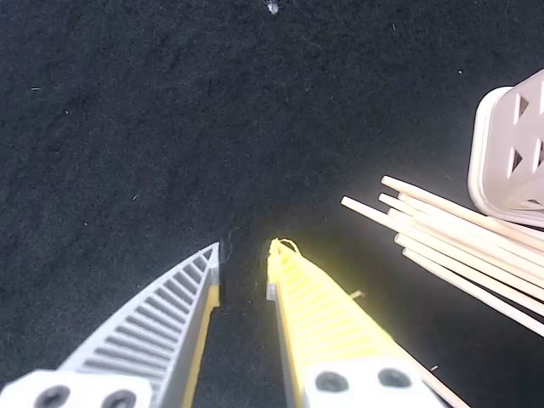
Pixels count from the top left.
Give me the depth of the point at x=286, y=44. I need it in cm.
Approx. 20.9 cm.
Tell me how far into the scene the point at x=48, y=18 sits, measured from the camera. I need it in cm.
Approx. 20.2 cm.
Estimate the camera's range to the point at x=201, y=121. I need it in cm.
Approx. 20.2 cm.
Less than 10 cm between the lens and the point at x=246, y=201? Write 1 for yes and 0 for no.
0
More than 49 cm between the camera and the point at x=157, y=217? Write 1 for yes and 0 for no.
0
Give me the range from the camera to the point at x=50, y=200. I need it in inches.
Approx. 7.6 in.
